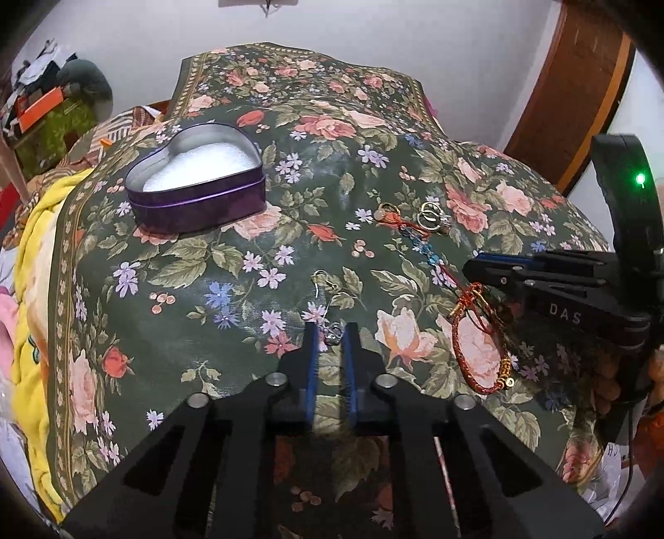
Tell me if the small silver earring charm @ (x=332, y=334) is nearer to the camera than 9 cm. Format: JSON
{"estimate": false}

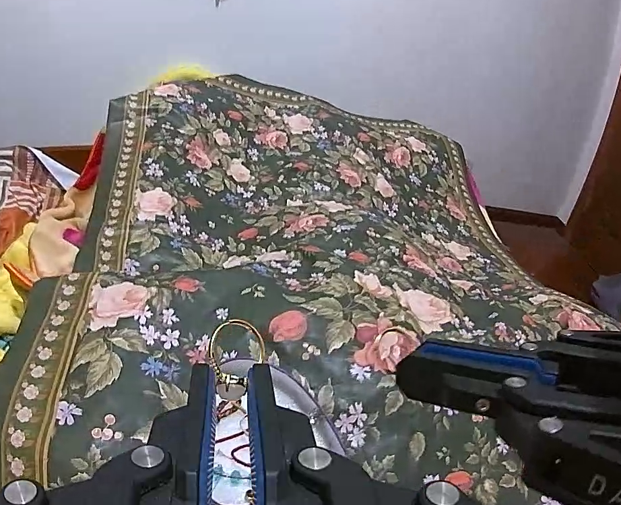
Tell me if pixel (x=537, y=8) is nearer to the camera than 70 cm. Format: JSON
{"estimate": false}

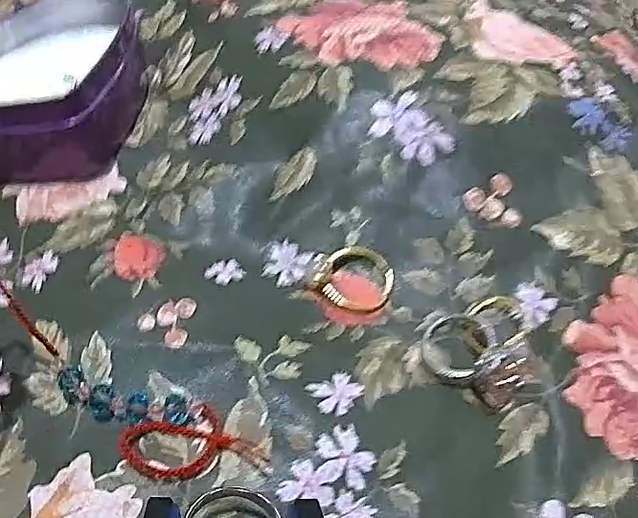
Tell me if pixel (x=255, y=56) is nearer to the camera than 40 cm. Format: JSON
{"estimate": true}

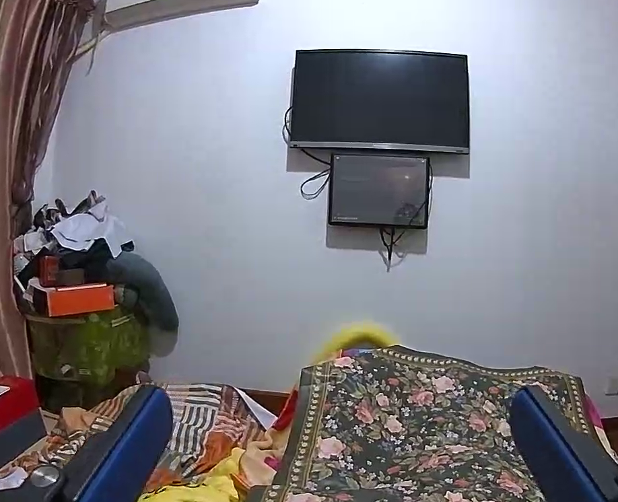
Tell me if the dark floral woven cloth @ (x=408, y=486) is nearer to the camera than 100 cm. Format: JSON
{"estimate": true}

